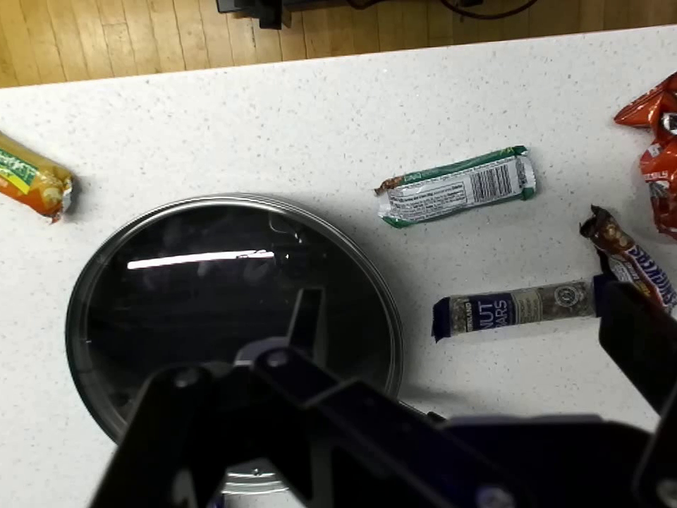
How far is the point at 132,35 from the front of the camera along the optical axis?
48.45 inches

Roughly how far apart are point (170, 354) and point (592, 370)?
1.346ft

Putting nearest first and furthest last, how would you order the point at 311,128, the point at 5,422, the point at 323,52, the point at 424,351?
1. the point at 311,128
2. the point at 424,351
3. the point at 5,422
4. the point at 323,52

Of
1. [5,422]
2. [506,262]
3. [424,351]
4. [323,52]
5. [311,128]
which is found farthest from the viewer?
[323,52]

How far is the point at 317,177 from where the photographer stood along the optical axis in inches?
17.58

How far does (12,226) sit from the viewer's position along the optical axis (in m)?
0.474

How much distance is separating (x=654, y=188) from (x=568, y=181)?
6.6 centimetres

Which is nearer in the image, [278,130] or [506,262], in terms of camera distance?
[278,130]

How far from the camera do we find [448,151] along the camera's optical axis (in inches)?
17.06

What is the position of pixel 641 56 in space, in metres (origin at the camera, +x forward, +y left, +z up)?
(0.400, -0.244, 0.159)

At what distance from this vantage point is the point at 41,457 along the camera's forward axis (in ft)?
1.828

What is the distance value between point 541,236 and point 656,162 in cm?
10.8

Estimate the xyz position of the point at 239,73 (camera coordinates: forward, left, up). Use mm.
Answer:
(421, 80, 147)

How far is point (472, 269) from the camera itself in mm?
467

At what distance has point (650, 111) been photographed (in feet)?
1.303

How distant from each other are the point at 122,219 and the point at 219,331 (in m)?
0.134

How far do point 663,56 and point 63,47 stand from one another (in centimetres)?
128.7

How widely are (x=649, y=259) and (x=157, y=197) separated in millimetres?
430

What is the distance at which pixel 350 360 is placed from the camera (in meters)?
0.494

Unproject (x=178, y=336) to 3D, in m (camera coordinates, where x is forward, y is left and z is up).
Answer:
(0.495, 0.150, -0.078)

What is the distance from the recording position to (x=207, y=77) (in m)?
0.424

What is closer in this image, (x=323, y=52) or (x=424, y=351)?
(x=424, y=351)

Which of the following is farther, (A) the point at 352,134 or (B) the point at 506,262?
(B) the point at 506,262
